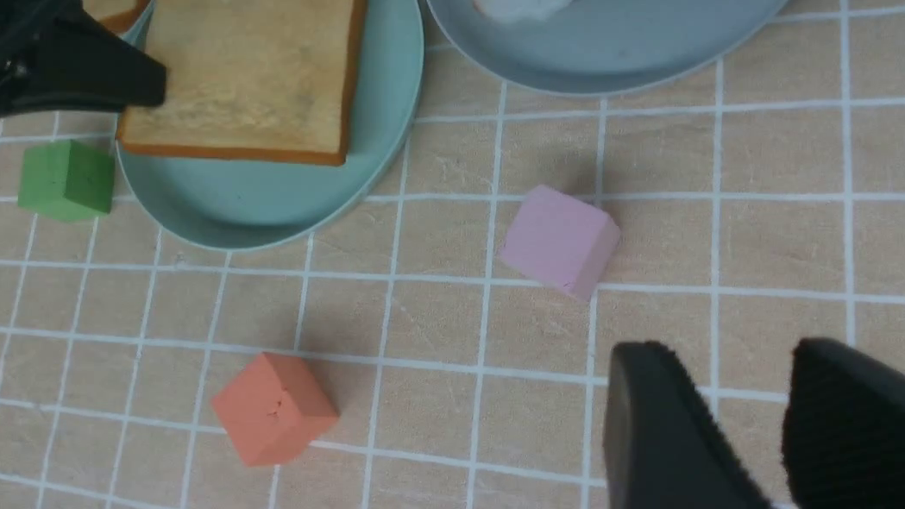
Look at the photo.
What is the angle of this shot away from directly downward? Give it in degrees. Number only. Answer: 23
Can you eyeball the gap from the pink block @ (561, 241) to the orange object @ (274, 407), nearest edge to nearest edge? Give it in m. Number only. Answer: 0.105
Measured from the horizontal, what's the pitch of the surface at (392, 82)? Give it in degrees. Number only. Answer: 12
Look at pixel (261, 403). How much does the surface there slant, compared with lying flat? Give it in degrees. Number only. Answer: 1
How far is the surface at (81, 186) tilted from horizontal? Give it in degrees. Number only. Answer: 90
